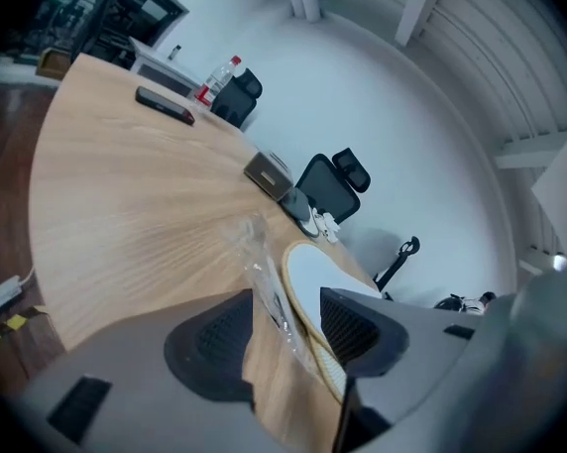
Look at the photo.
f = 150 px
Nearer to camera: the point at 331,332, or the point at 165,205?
The point at 331,332
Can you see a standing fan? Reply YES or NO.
NO
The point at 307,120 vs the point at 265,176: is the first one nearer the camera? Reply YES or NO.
NO
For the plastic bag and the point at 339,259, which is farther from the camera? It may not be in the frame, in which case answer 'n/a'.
The point at 339,259
